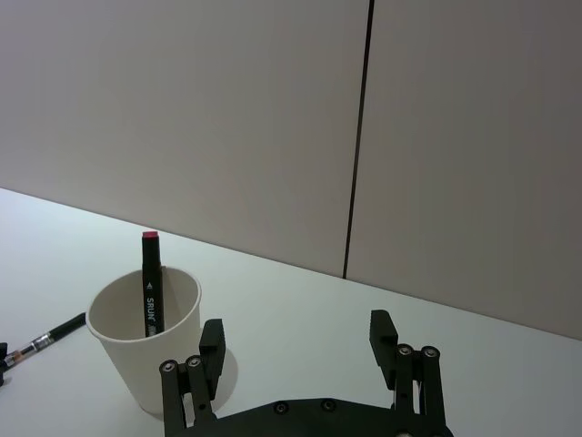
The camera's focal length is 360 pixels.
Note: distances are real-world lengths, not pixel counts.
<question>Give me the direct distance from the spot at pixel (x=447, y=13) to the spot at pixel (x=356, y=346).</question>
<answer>0.331 m.</answer>
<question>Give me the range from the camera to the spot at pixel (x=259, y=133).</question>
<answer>0.417 m.</answer>
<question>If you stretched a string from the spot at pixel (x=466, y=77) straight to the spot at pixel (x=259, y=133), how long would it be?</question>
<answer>0.218 m.</answer>
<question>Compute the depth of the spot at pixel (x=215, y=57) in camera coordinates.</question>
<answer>0.387 m.</answer>
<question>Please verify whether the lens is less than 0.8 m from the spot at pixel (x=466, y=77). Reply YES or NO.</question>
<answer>YES.</answer>
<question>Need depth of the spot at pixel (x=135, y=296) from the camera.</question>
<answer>0.324 m.</answer>
